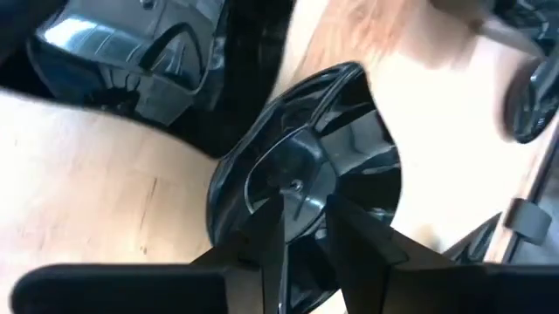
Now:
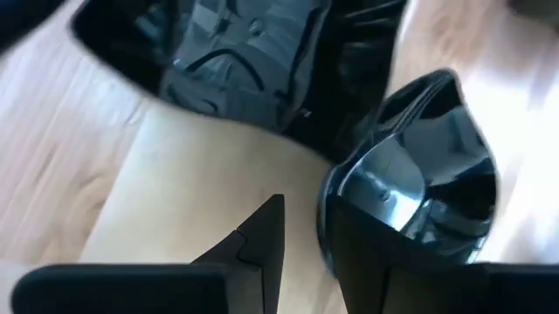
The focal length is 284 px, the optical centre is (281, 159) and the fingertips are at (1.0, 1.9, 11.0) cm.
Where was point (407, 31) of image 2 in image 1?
[322, 17]
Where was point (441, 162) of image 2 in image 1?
[342, 154]
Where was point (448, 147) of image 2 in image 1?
[347, 143]
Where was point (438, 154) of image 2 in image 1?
[340, 148]
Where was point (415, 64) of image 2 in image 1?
[330, 50]
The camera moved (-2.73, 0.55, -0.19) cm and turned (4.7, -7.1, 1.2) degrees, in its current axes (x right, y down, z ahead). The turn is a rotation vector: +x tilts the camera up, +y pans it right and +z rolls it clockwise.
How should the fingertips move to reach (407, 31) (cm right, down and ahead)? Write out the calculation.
Match in image 1: (322, 17)
Lens distortion: small
With the camera's turn undone = (322, 17) rotated by (-4.7, 7.1, -1.2) degrees = (354, 41)
Disparity in x = 354 - 407 = -53 px
Pixels from centre = 354 - 281 = 73 px
Depth = (focal length · move right - pixels from centre · move ahead) / disparity = (284 · (-2.73) - 73 · (-0.19)) / (-53) = (-775.32 - (-13.87)) / (-53) = -761.45 / (-53) = 14.4 cm
Right of the camera ≈ 6.5 cm
Down from the camera ≈ -6.6 cm
From the fingertips = (right, down, depth) - fingertips = (6.5, -6.6, 14.4) - (1.0, 1.9, 11.0) = (5.5, -8.5, 3.4) cm
If I closed now, would that point be between the fingertips? no
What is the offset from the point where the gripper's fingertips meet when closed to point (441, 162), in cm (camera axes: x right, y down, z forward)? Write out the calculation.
Match in image 1: (342, 154)
Lens distortion: small
With the camera's turn undone = (342, 154) rotated by (-4.7, 7.1, -1.2) degrees = (380, 176)
Disparity in x = 380 - 441 = -61 px
Pixels from centre = 380 - 281 = 99 px
Depth = (focal length · move right - pixels from centre · move ahead) / disparity = (284 · (-2.73) - 99 · (-0.19)) / (-61) = (-775.32 - (-18.81)) / (-61) = -756.51 / (-61) = 12.4 cm
Right of the camera = (x - centre x) · depth / focal length = (441 - 281) · 12.4 / 284 = 7.0 cm
Down from the camera = (y - centre y) · depth / focal length = (162 - 159) · 12.4 / 284 = 0.1 cm
From the fingertips = (right, down, depth) - fingertips = (7.0, 0.1, 12.4) - (1.0, 1.9, 11.0) = (6.0, -1.8, 1.4) cm
If I closed now, would that point be between the fingertips? no
